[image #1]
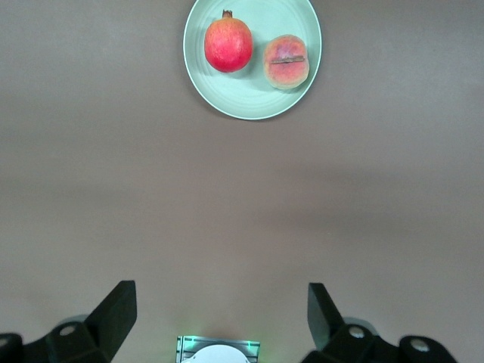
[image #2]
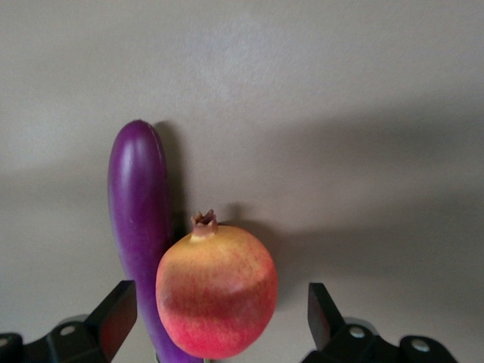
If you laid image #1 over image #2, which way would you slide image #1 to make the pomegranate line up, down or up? down
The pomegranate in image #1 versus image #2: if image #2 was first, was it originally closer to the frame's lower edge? yes
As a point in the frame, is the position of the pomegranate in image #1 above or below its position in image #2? above
